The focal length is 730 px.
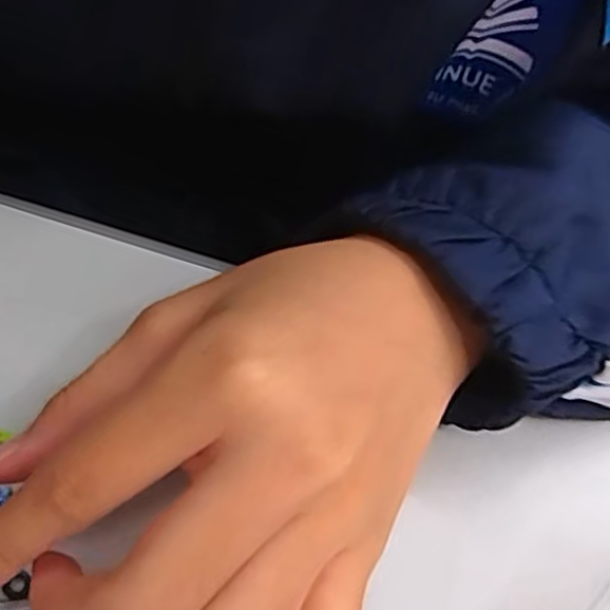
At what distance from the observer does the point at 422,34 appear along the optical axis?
0.778 ft

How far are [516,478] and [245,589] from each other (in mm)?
107

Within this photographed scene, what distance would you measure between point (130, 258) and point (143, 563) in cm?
12.0

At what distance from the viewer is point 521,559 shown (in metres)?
0.216

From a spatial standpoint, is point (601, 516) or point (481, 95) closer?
point (601, 516)

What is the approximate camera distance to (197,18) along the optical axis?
20.9 centimetres

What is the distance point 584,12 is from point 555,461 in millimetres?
144

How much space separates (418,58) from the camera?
244mm

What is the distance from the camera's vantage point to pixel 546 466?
230mm

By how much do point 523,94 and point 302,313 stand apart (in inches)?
5.86

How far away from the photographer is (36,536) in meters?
0.154

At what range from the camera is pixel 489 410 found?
0.207m

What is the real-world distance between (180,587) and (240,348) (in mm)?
48

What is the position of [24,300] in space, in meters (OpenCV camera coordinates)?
(-0.091, -0.002, 0.224)

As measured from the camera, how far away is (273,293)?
0.175m

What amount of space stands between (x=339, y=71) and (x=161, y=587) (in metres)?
0.167

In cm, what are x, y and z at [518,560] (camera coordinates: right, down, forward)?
(5.5, 6.9, 21.6)

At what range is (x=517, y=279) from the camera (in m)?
0.209

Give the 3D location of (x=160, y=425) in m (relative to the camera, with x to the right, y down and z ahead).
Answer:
(-0.030, 0.025, 0.147)
